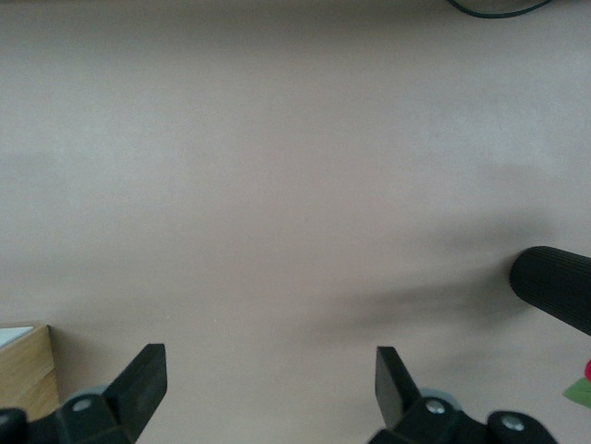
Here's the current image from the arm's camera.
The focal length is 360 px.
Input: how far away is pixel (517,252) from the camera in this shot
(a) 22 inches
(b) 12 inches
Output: a
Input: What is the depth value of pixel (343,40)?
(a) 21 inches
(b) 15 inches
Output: a
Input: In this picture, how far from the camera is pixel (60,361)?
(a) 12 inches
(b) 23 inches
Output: b
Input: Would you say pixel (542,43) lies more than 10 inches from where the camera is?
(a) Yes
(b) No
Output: a
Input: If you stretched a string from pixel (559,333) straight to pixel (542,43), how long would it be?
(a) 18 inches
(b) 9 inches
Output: a
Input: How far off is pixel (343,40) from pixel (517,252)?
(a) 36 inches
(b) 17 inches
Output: b
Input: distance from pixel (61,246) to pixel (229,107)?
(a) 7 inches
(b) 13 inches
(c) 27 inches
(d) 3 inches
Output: b
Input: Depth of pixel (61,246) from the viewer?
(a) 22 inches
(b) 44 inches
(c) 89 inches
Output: a
